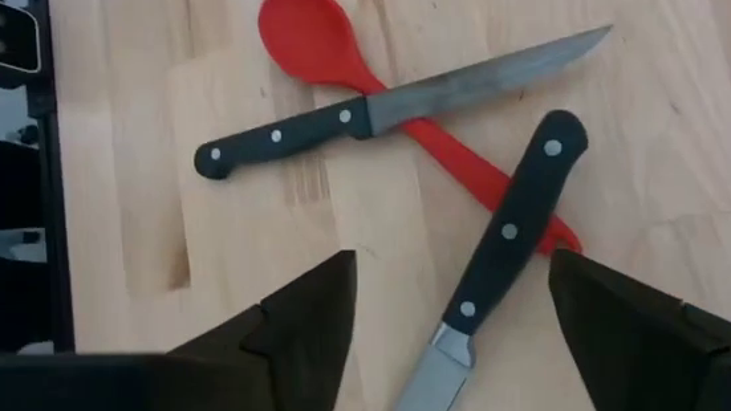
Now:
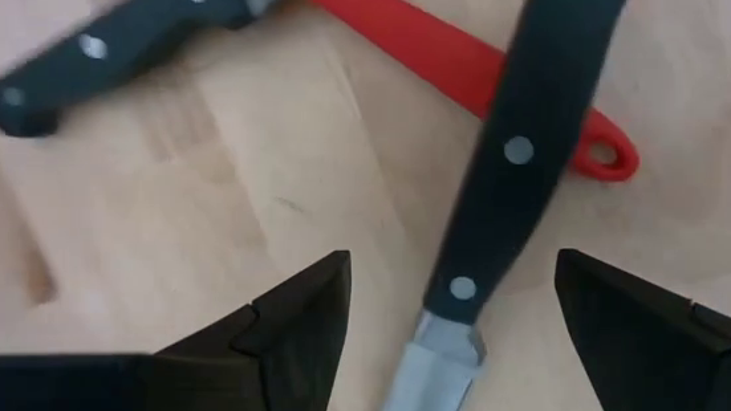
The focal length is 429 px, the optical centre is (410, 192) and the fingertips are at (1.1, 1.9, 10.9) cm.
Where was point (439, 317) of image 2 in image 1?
[451, 328]
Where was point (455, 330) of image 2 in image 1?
[459, 338]
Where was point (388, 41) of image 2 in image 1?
[447, 162]
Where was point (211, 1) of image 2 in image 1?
[351, 123]
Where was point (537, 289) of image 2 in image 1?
[516, 327]
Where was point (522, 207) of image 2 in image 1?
[509, 263]
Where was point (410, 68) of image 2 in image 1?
[456, 178]
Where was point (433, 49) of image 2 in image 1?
[471, 171]
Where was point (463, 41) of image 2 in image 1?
[489, 169]
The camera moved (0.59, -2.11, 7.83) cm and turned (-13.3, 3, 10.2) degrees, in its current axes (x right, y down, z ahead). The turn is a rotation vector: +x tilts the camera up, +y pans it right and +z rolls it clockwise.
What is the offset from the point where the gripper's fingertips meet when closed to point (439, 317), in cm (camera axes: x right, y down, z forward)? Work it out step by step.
Match in image 1: (451, 328)
Lens distortion: small
Corrected for the turn = (451, 328) rotated by (13.3, -3, -10.2) degrees = (441, 217)
Parallax in y = 217 - 317 = -100 px
Pixels from centre = 217 - 192 = 25 px
Depth = (focal length * move down - pixels from centre * move ahead) / parallax = (429 * (-2.11) - 25 * 7.83) / (-100) = (-905.19 - 195.75) / (-100) = -1100.94 / (-100) = 11.0 cm
Right of the camera = (x - centre x) * depth / focal length = (439 - 410) * 11.0 / 429 = 0.7 cm
Down from the camera = (y - centre y) * depth / focal length = (317 - 192) * 11.0 / 429 = 3.2 cm
Offset = (right, down, depth) - fingertips = (0.7, 3.2, 11.0) - (1.1, 1.9, 10.9) = (-0.4, 1.3, 0.1) cm
Is that point where the fingertips would close? maybe
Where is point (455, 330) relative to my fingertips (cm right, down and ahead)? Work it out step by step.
Match in image 1: (459, 338)
Lens distortion: small
Corrected for the turn = (459, 338) rotated by (13.3, -3, -10.2) degrees = (450, 225)
Parallax in y = 225 - 330 = -105 px
Pixels from centre = 225 - 192 = 33 px
Depth = (focal length * move down - pixels from centre * move ahead) / parallax = (429 * (-2.11) - 33 * 7.83) / (-105) = (-905.19 - 258.39) / (-105) = -1163.58 / (-105) = 11.1 cm
Right of the camera = (x - centre x) * depth / focal length = (455 - 410) * 11.1 / 429 = 1.2 cm
Down from the camera = (y - centre y) * depth / focal length = (330 - 192) * 11.1 / 429 = 3.6 cm
Offset = (right, down, depth) - fingertips = (1.2, 3.6, 11.1) - (1.1, 1.9, 10.9) = (0.1, 1.7, 0.2) cm
Is that point where the fingertips would close? maybe
